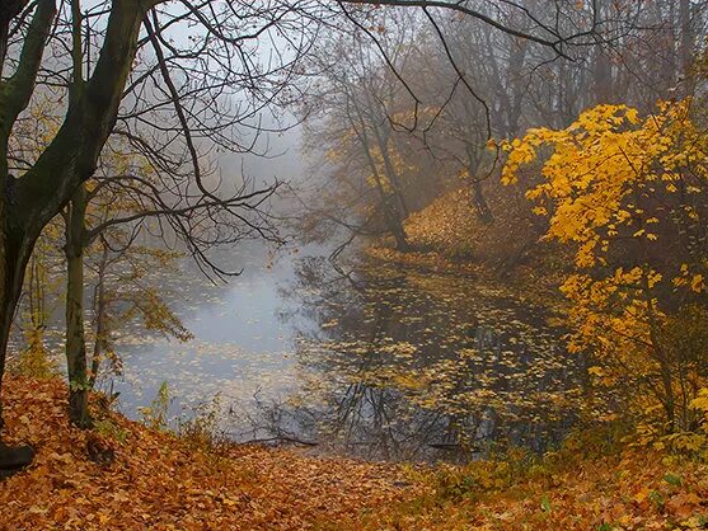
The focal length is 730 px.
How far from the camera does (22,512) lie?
5539mm

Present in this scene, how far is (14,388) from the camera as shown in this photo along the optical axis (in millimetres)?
8627

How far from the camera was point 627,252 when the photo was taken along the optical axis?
1698 centimetres

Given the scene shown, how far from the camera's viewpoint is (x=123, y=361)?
626 inches

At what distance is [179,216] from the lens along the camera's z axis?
7.59m

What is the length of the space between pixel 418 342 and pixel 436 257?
10500 mm

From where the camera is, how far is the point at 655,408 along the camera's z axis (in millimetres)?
8526

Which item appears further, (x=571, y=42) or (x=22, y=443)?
(x=22, y=443)

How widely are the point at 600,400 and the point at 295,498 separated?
489 centimetres

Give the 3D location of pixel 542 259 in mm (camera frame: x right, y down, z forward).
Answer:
(5761, -197, 21966)

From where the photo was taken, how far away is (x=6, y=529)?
5177 millimetres

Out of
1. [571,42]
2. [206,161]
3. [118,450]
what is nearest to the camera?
[571,42]

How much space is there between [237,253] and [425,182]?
10.1 m

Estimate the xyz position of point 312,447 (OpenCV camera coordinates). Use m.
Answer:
(-0.66, 2.92, 11.82)

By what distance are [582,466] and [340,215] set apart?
28.0 metres

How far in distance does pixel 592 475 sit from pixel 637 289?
7.71ft

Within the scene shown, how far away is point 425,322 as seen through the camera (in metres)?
18.8

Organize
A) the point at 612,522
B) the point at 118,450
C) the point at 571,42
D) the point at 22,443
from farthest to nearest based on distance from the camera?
the point at 118,450 > the point at 22,443 > the point at 571,42 > the point at 612,522

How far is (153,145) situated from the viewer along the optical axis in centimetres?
921

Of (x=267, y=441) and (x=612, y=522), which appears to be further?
(x=267, y=441)

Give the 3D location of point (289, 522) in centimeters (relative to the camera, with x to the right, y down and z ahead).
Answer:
(-63, 255, 734)

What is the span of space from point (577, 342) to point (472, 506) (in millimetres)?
3765

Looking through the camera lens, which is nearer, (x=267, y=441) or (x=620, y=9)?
(x=620, y=9)
